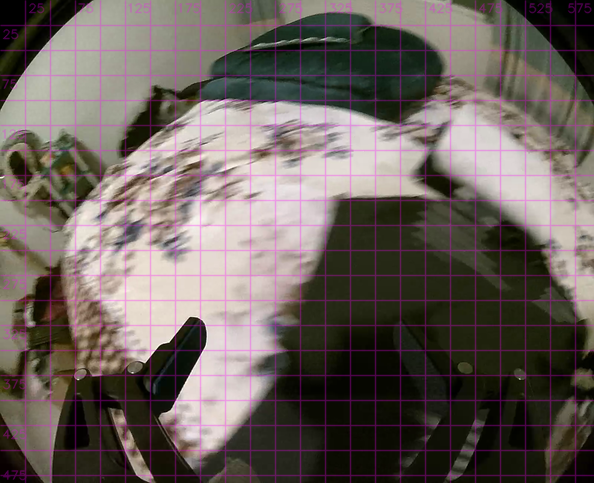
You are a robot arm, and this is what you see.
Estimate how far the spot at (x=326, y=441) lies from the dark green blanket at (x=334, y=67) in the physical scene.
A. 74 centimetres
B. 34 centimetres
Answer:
A
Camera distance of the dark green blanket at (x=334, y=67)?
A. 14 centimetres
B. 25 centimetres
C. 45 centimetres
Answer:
C
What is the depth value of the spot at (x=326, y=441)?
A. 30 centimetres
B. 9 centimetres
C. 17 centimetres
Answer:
C
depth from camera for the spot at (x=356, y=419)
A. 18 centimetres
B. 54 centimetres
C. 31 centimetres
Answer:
A
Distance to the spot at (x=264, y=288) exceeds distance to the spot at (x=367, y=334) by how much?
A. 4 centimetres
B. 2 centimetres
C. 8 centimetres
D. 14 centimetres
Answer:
A
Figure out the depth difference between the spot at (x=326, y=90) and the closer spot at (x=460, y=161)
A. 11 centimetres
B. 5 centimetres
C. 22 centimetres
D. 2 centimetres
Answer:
C
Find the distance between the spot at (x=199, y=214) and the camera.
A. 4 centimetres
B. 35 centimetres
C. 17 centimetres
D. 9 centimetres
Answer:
B
